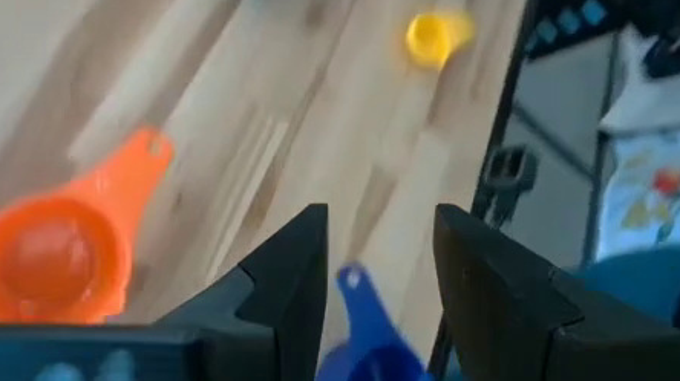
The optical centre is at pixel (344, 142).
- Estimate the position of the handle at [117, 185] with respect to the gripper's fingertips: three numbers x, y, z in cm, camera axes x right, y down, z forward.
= [-14.7, 0.8, 19.1]
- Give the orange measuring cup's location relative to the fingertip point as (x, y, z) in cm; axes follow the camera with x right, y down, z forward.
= [-19.4, 5.4, 19.9]
